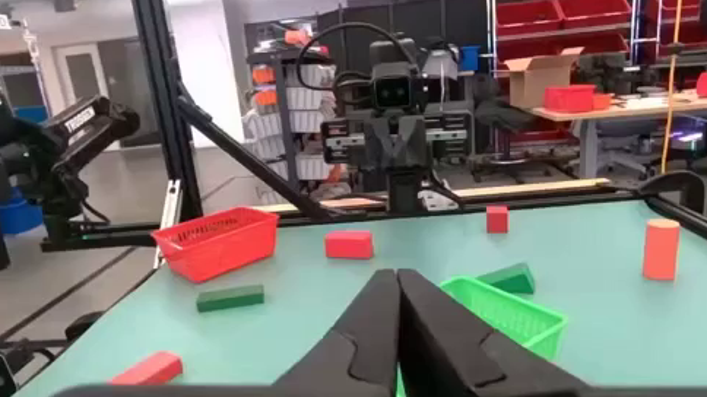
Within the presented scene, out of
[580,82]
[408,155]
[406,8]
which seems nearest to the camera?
[408,155]

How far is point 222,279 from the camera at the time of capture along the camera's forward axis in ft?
1.978

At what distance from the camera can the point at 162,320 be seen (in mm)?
514

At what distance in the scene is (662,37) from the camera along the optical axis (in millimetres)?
3488

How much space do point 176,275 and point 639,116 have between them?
2.233m

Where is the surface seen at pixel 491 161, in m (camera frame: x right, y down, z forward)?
(1.162, -0.312, 3.992)

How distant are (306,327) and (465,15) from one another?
3.984 meters

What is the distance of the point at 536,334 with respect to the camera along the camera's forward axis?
350 mm

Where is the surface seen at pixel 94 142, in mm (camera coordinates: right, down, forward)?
(-438, -95, 787)

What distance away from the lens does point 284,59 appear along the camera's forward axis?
8.749 ft

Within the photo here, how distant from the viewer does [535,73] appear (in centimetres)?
257.4

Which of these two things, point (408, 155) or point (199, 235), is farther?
point (199, 235)

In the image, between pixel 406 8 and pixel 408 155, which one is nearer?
pixel 408 155

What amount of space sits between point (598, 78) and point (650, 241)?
8.331 ft

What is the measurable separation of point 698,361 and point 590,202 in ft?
1.264

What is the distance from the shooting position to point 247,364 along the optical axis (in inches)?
16.63

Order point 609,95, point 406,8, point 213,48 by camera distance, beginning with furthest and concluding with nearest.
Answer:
point 213,48, point 406,8, point 609,95

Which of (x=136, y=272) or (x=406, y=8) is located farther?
(x=406, y=8)

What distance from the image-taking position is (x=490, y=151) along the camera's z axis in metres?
4.100

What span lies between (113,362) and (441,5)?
4079 millimetres

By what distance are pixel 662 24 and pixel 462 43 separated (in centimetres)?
145.4

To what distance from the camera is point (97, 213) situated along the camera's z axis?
0.845 metres

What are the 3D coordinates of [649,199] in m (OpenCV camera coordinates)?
(0.431, 0.001, 0.687)
